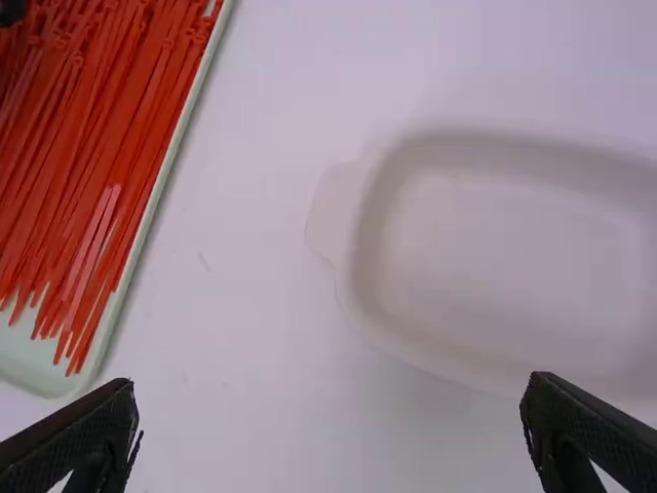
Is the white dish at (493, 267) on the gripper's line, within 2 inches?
no
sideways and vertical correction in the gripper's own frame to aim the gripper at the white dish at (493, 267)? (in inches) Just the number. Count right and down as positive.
3.9, 1.7
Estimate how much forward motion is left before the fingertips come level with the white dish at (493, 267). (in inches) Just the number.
5.8
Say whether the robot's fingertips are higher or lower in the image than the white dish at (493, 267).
lower
